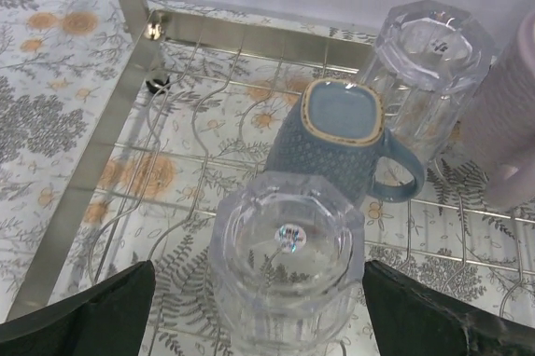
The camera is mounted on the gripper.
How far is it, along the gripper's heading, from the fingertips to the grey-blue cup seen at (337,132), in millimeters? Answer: 65
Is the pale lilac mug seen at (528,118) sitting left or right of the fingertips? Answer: right
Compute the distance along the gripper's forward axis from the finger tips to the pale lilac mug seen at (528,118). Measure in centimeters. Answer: 10.9
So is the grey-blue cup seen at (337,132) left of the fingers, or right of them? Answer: right
